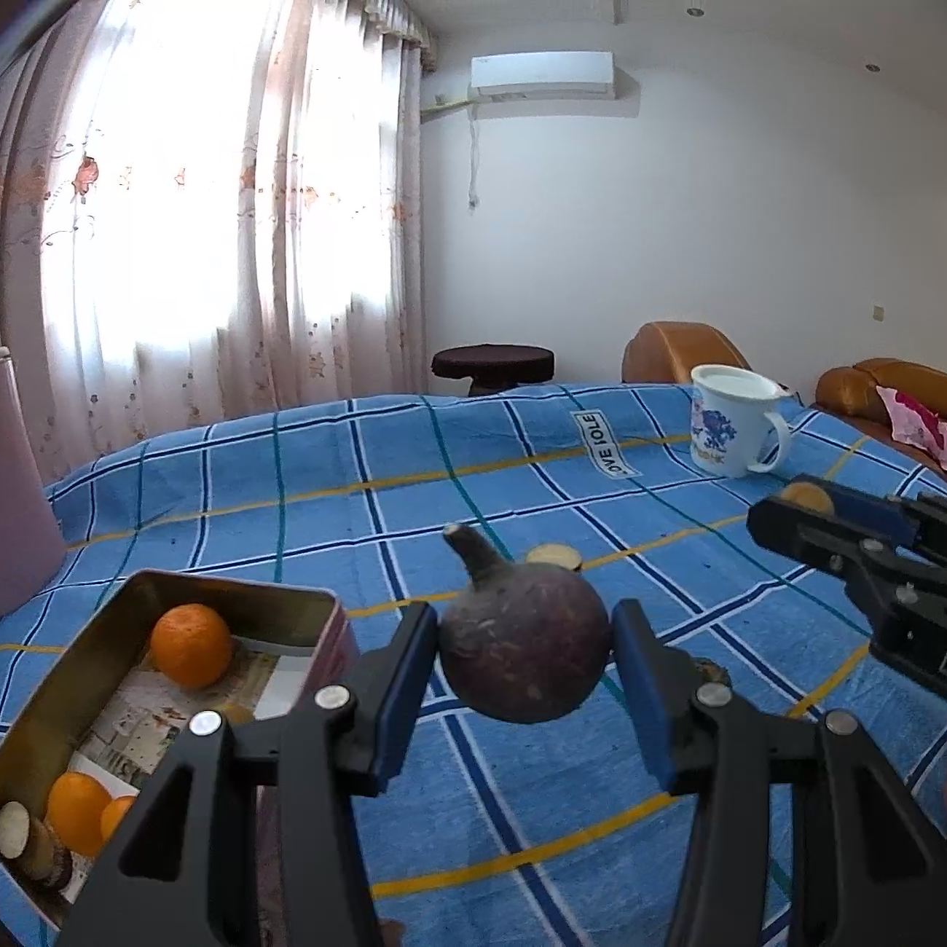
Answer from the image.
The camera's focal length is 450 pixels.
Measured across, the dark purple fruit at column 526, row 642 comes to 0.044 m.
The distance between the camera and the dark purple fruit at column 526, row 642 comes out to 0.103 m.
